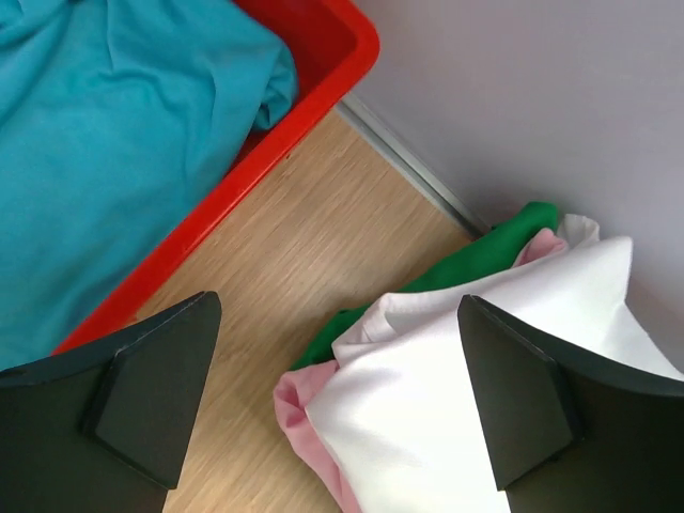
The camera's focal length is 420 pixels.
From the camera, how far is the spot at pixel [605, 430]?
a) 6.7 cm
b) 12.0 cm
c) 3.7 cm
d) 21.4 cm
a

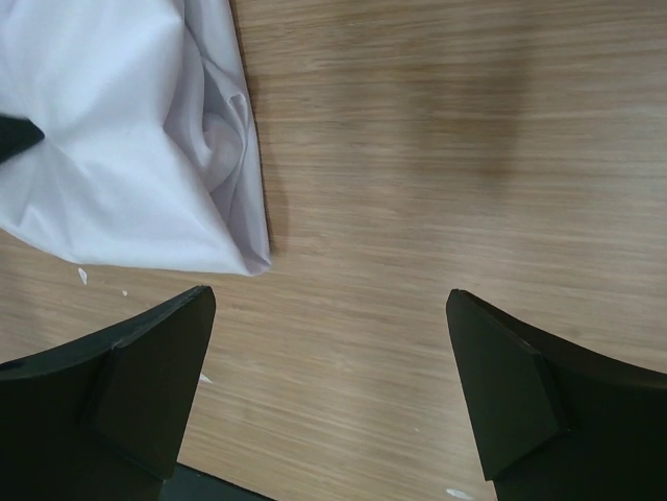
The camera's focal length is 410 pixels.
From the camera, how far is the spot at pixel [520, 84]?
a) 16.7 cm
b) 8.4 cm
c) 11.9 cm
a

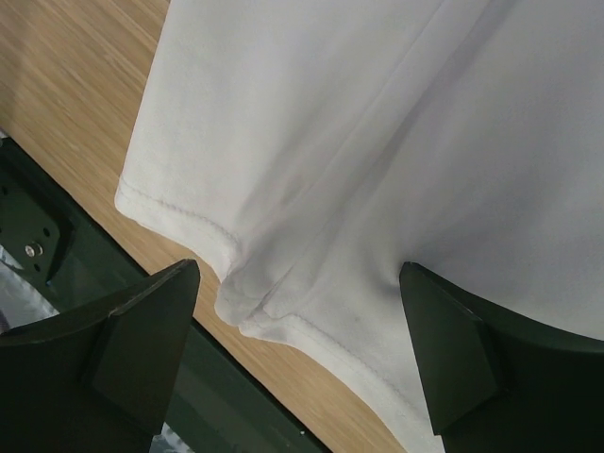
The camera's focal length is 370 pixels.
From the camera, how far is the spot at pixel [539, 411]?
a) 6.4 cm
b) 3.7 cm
a

